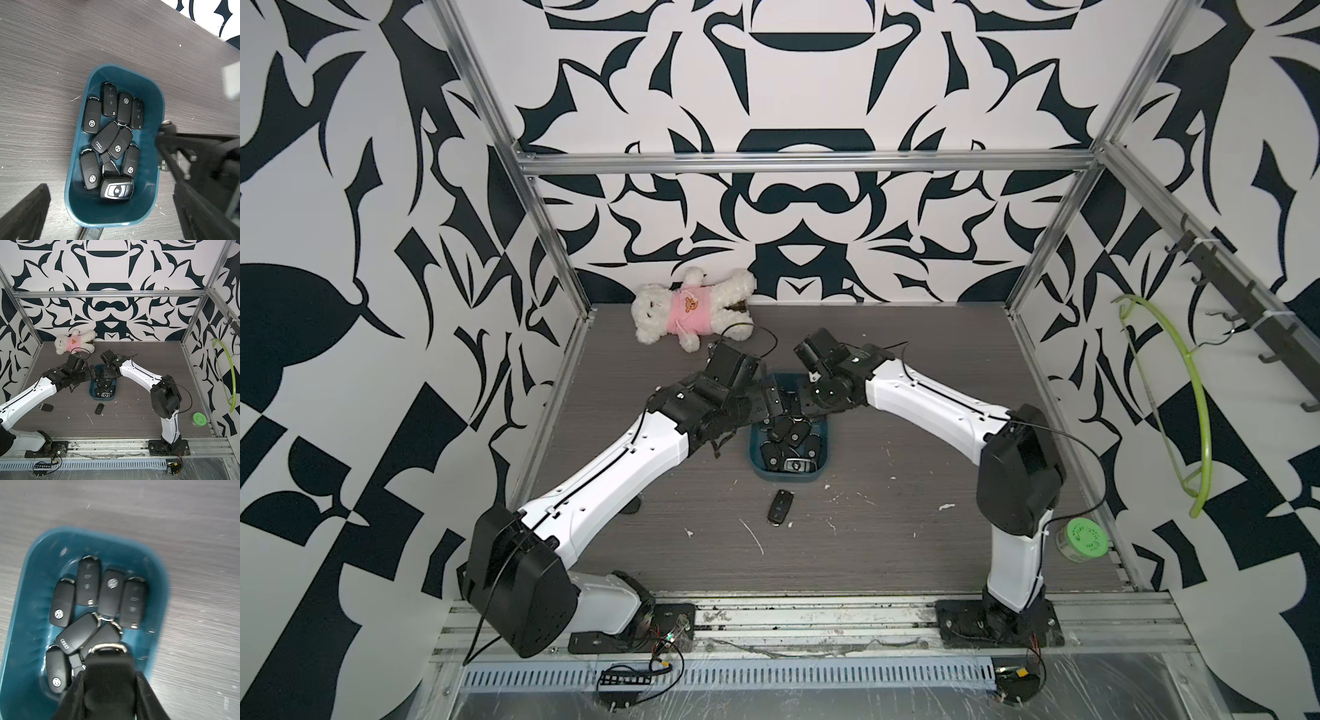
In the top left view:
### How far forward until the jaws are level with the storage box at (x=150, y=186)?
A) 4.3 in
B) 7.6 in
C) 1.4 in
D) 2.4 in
A)

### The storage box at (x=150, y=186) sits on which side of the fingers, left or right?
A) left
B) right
B)

